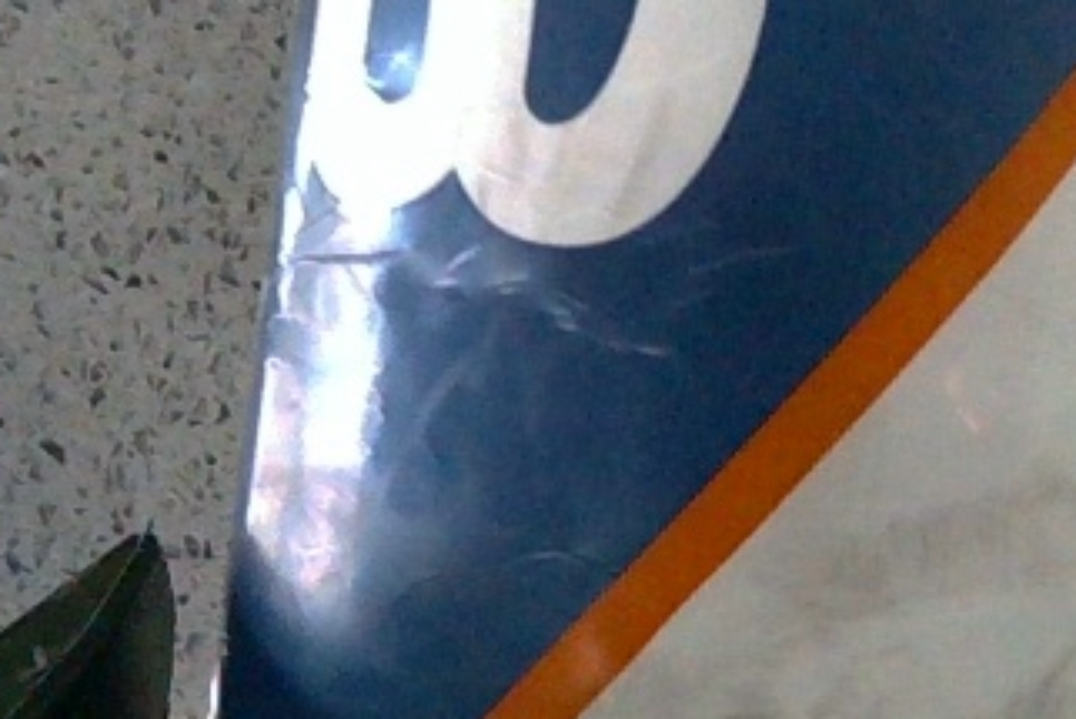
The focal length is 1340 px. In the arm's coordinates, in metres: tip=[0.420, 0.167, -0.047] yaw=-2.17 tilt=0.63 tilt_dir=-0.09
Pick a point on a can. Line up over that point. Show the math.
Can: at (763, 272)
Going straight down, the gripper lands at: (698, 583)
Gap right in the image ≈ 0.010 m
Gap up in the image ≈ 0.023 m
Image right, in the arm's axes = (cos(yaw), sin(yaw)) = (cos(-2.17), sin(-2.17)) = (-0.564, -0.826)
Image up, in the arm's axes = (-sin(yaw), cos(yaw)) = (0.826, -0.564)
Move = gap right × image right + gap up × image up = 0.010 × (-0.564, -0.826) + 0.023 × (0.826, -0.564) = (0.013, -0.021) m
Target = tip + move = (0.420, 0.167) + (0.013, -0.021) = (0.433, 0.146) m
Length of the move = √(0.013² + (-0.021)²) = 0.025 m
Already lined up (within 0.02 m)? 0.025 ≥ 0.02, so no
